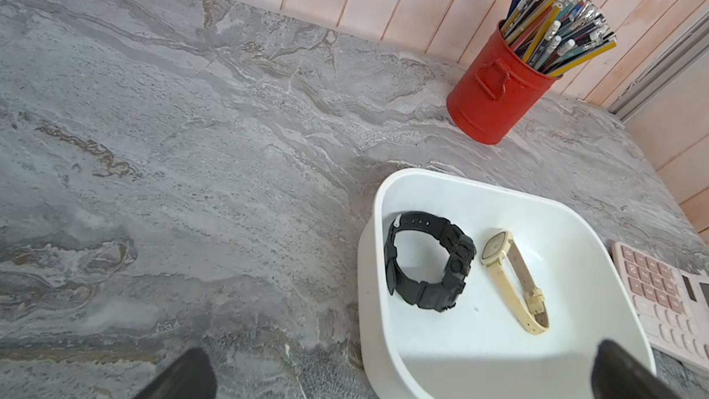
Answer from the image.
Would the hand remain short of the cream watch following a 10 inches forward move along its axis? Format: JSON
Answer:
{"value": false}
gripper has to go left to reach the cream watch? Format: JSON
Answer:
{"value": false}
